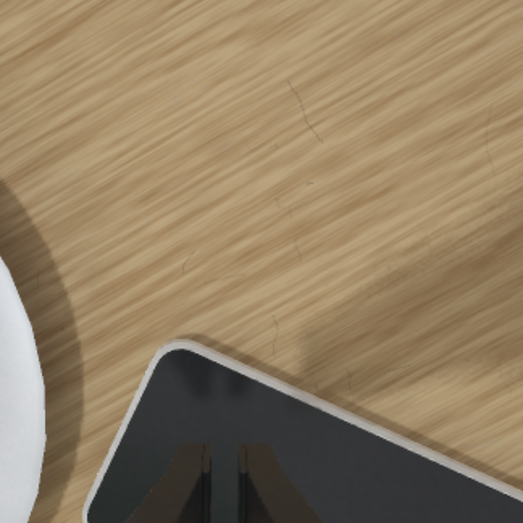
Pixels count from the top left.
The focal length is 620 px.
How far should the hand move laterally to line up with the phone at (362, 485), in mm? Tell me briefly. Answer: Something like 47 mm right.
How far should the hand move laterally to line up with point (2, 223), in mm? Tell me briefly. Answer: Something like 73 mm left.
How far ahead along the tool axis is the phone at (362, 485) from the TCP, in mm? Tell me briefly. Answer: The phone at (362, 485): 54 mm.
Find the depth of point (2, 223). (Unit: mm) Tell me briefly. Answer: I'd estimate 204 mm.
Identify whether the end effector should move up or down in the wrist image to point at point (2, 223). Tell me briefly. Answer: It has to go up to point at point (2, 223).
